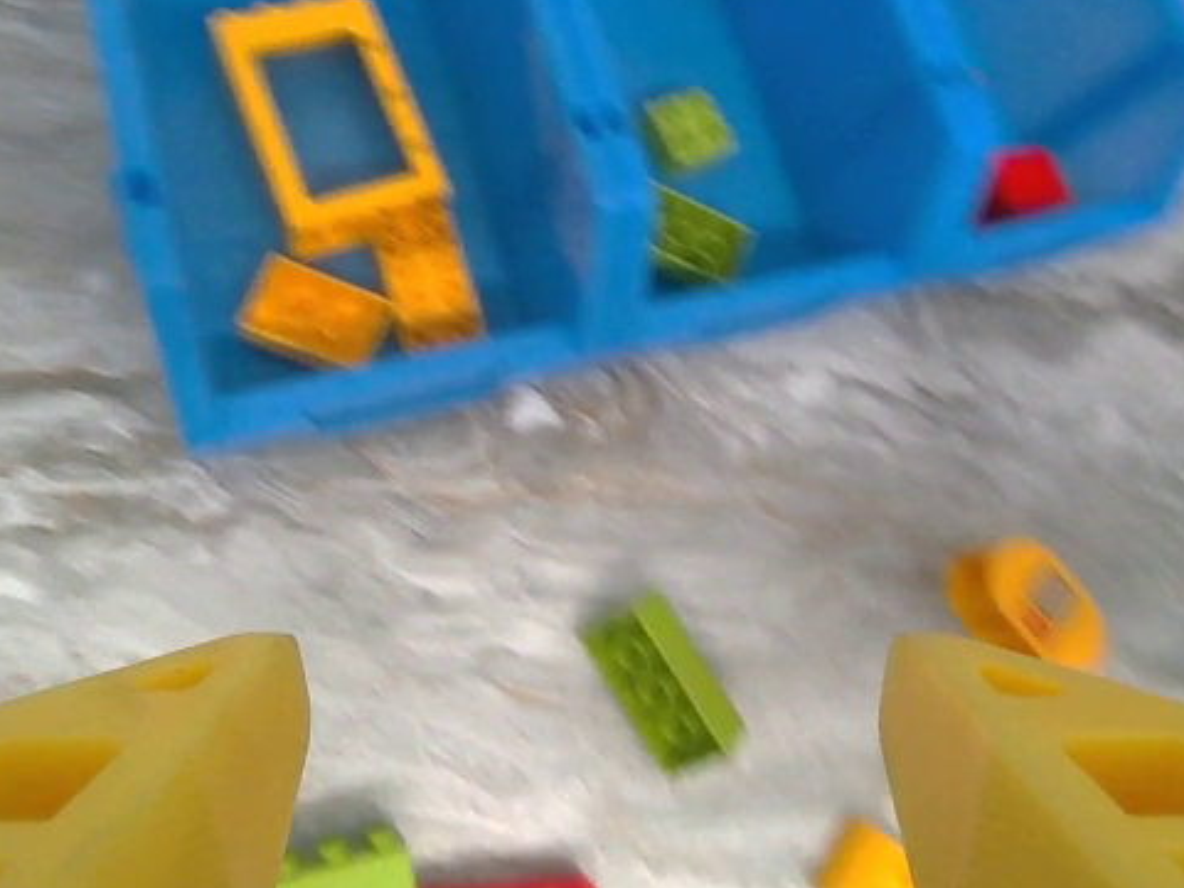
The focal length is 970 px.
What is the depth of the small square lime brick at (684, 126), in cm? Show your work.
Physical size ≈ 3.6 cm
Endpoints: (668, 94), (704, 165)
Size in pixels = √((704 − 668)² + (165 − 94)²) = 80 px
Distance = focal length × physical size ÷ size in pixels = 970 × 3.6 ÷ 80 = 43.6 cm
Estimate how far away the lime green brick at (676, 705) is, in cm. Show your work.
Physical size ≈ 6.3 cm
Endpoints: (619, 614), (710, 757)
Size in pixels = √((710 − 619)² + (757 − 614)²) = 169 px
Distance = focal length × physical size ÷ size in pixels = 970 × 6.3 ÷ 169 = 36.2 cm
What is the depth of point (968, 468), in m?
0.457
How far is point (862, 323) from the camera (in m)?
0.467
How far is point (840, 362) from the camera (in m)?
0.456
